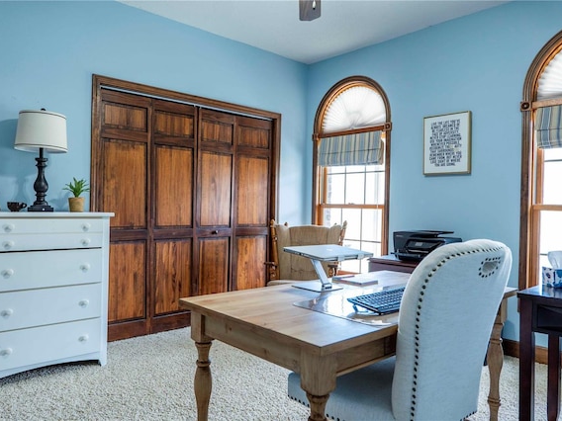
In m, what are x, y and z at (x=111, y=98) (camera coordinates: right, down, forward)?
(-1.38, -0.91, 3.52)

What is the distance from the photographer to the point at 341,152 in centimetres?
459

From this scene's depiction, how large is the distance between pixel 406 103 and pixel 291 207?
1.64m

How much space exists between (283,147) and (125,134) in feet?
5.82

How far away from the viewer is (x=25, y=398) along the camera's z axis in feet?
8.20

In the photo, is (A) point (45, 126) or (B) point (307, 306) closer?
(B) point (307, 306)

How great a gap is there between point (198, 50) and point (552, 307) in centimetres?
346

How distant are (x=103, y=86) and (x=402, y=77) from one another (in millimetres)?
2634

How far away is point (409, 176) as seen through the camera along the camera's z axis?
13.1 ft

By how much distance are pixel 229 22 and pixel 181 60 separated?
0.55m

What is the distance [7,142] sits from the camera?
3001 mm

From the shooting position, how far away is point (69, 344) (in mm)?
2878

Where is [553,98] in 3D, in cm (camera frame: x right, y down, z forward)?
(199, -82, 317)

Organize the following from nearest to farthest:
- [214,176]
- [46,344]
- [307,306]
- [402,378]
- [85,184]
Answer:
[402,378] < [307,306] < [46,344] < [85,184] < [214,176]

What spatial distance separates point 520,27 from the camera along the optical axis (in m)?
3.30

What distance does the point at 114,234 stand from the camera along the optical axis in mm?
3533

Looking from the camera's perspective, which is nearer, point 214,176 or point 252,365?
point 252,365

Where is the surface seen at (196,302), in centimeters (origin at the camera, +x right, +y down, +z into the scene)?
(-35, 39, 181)

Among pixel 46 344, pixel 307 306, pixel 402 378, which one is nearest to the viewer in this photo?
pixel 402 378

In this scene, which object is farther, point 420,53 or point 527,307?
point 420,53

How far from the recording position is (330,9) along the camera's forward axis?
141 inches

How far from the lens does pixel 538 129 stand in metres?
3.23

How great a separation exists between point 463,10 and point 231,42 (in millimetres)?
2105
